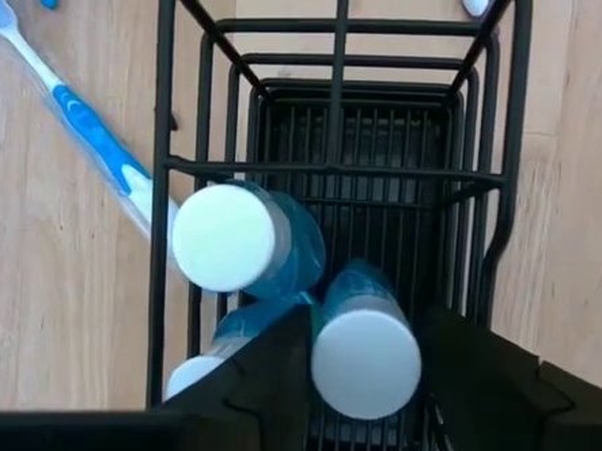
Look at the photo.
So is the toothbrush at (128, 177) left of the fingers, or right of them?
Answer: left
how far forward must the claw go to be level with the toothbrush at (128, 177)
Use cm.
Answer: 9
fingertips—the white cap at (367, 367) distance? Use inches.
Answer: 1
